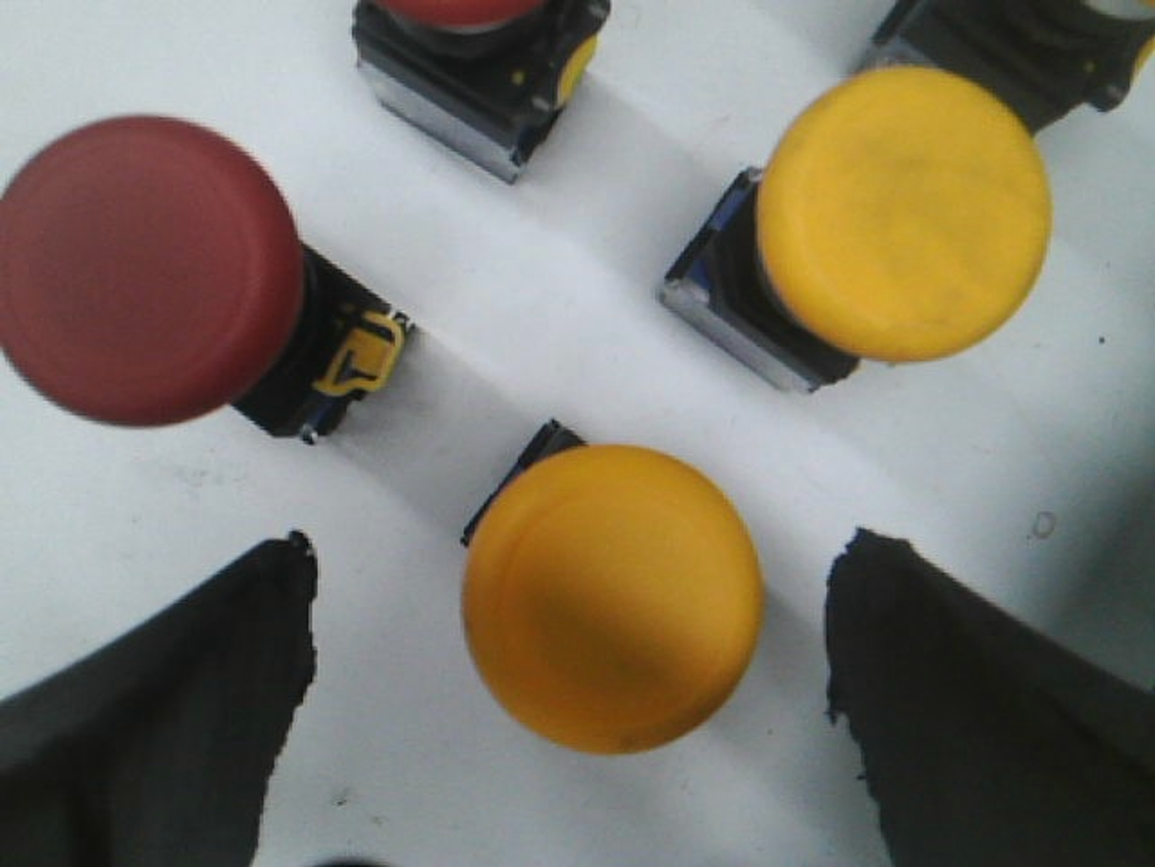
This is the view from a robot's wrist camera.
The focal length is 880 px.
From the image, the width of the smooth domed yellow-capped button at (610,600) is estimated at 0.04 meters.
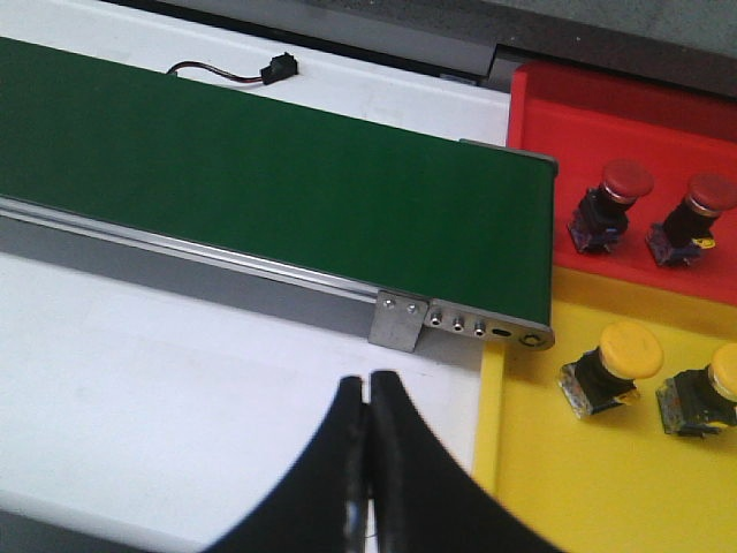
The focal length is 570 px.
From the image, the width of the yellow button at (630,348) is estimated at 0.04 meters.
